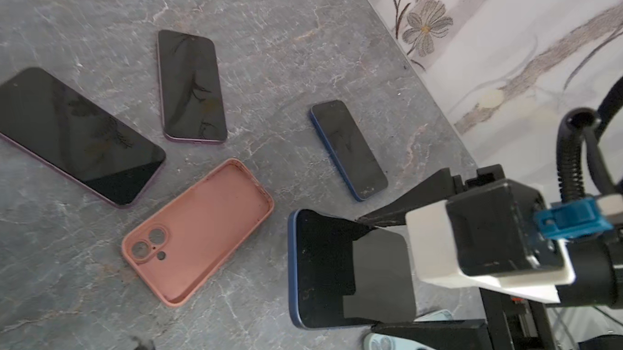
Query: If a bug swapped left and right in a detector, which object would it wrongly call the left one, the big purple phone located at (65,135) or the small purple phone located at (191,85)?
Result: the small purple phone
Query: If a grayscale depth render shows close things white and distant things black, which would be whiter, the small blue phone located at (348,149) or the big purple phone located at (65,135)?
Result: the big purple phone
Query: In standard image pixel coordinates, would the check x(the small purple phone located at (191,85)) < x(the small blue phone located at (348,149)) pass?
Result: yes
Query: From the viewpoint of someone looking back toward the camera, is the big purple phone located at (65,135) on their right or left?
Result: right
